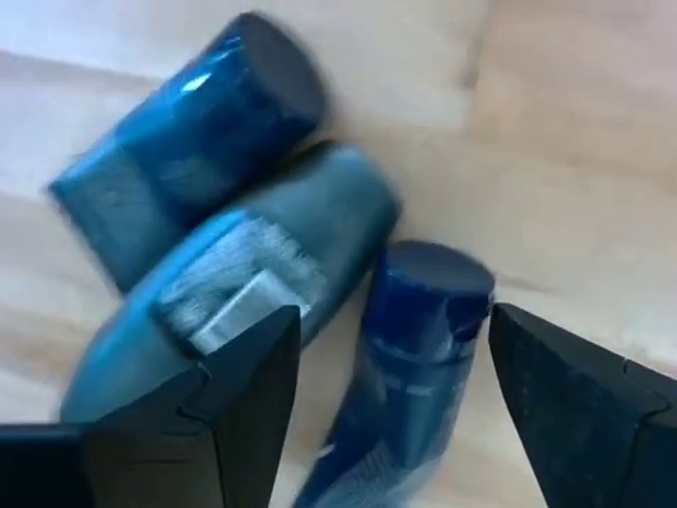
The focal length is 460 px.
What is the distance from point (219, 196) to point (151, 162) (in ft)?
0.065

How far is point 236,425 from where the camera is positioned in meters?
0.067

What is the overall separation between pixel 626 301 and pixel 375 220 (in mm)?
68

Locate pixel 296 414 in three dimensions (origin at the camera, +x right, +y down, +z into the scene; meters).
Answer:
(-0.014, 0.055, 0.159)

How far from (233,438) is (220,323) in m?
0.048

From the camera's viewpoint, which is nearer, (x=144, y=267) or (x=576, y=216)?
(x=576, y=216)

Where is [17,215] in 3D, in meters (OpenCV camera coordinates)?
(-0.113, -0.014, 0.167)

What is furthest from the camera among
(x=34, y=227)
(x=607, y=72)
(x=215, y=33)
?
(x=34, y=227)

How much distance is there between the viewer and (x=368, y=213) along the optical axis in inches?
4.30

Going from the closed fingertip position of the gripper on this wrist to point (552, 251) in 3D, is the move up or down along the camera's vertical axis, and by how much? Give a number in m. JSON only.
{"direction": "up", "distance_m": 0.019}

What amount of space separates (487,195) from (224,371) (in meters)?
0.078

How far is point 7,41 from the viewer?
0.473 feet

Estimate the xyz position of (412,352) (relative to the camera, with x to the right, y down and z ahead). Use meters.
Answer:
(0.017, 0.023, 0.105)

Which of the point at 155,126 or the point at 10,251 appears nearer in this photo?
the point at 155,126

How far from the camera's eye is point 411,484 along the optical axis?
120mm

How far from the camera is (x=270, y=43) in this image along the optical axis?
0.103 meters

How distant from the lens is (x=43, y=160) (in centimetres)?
15.5

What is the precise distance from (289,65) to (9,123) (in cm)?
10.8

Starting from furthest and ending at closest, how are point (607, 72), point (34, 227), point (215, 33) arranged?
point (34, 227) > point (215, 33) > point (607, 72)

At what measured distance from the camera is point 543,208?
0.369ft

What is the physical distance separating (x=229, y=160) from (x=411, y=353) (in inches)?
2.42

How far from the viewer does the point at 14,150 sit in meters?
0.158

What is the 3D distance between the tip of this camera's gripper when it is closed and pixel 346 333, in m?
0.037

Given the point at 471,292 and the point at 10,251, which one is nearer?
the point at 471,292

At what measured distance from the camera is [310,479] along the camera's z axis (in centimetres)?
13.2

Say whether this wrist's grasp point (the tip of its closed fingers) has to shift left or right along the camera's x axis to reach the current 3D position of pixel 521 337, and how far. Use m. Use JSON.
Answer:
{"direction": "right", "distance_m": 0.020}

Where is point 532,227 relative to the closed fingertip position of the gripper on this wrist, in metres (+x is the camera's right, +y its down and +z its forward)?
(0.033, -0.025, 0.006)
